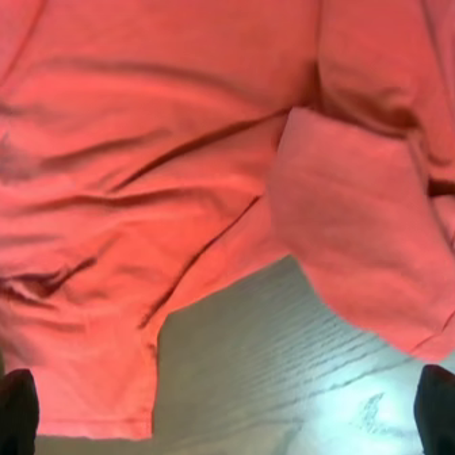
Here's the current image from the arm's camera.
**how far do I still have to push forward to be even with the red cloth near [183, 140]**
0.296 meters

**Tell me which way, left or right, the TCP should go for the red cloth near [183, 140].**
left

